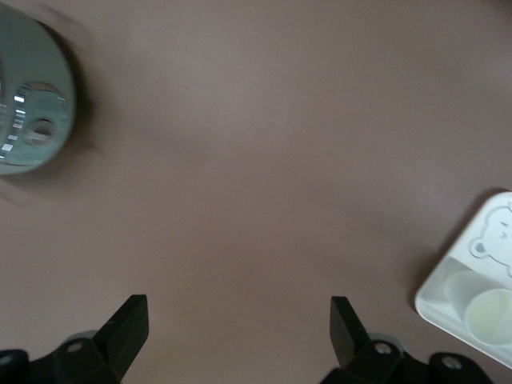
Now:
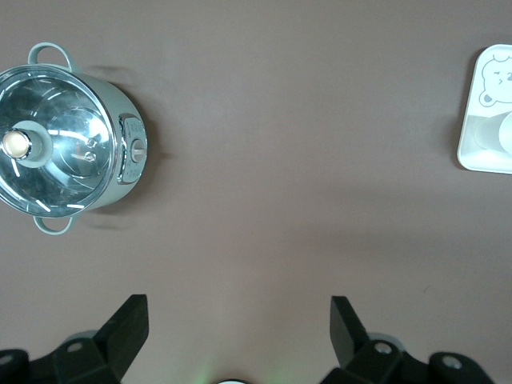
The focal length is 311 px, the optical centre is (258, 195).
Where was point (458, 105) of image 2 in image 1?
[444, 239]
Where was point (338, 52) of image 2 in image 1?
[332, 116]
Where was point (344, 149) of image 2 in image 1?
[292, 229]
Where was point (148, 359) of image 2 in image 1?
out of view
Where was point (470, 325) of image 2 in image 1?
out of view
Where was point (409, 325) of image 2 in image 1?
out of view
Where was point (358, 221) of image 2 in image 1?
[274, 313]
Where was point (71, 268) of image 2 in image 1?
out of view
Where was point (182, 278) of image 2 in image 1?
[63, 284]
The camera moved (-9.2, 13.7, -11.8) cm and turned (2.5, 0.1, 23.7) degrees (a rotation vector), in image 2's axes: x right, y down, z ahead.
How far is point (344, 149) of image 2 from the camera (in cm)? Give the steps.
In image 1: (292, 229)
Lens distortion: small
Corrected for the turn = (292, 229) rotated by (-2.5, -0.1, -23.7) degrees = (305, 226)
Shift in y = 226 − 149 = 77 px
Pixels from centre = 226 − 195 = 31 px
Depth = (focal length × move down − pixels from centre × move ahead) / shift = (311 × 13.7 − 31 × (-11.8)) / 77 = (4260.7 − (-365.8)) / 77 = 4626.5 / 77 = 60.1 cm
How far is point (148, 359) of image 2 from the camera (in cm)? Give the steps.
In image 1: out of view, so can't triangulate
Depth by eye ≈ 70.2 cm
